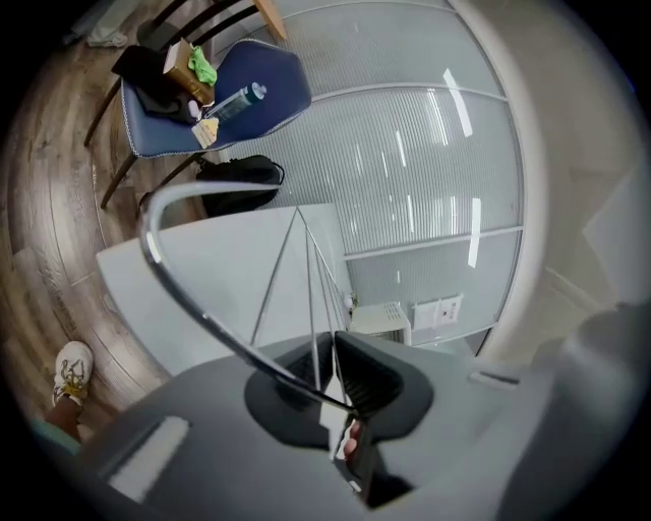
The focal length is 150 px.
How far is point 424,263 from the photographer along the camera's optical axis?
1.009 meters

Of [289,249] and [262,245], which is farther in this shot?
[289,249]

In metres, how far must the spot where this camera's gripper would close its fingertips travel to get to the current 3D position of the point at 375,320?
0.610

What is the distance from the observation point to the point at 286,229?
25.3 cm

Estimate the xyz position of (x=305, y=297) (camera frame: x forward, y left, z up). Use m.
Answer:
(0.281, 0.043, -0.075)

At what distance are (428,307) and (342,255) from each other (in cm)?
91.3

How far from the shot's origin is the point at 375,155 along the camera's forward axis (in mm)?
800

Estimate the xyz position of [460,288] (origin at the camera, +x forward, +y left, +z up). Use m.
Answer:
(1.038, -1.104, -0.255)

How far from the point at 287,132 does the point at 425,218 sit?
3.461ft

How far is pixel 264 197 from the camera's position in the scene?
2.773 ft

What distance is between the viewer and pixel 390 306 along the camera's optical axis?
728 millimetres

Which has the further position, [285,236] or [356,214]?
[356,214]

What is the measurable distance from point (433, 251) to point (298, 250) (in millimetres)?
1059

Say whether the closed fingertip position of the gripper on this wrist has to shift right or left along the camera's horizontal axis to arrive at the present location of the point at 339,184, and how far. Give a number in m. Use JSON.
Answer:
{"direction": "right", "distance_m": 0.059}

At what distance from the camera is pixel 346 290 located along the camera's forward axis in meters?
0.818

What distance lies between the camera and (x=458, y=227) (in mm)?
877

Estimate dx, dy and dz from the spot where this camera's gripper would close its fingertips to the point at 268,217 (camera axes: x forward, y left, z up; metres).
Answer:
(0.093, 0.093, 0.111)

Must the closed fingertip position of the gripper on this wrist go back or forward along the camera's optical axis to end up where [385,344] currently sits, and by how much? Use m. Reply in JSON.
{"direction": "back", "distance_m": 0.033}

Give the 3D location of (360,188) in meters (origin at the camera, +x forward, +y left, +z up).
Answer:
(0.886, -0.198, 0.428)

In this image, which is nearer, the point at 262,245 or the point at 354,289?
the point at 262,245

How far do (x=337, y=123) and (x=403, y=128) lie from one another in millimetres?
405

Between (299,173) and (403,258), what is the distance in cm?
90.7

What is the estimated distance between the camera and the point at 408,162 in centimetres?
78.5

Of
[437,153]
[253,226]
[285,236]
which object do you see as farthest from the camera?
[437,153]

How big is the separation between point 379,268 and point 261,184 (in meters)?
0.938

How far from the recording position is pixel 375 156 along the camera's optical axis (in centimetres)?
80.2

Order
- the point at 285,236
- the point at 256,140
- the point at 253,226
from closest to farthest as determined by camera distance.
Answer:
the point at 253,226 → the point at 285,236 → the point at 256,140
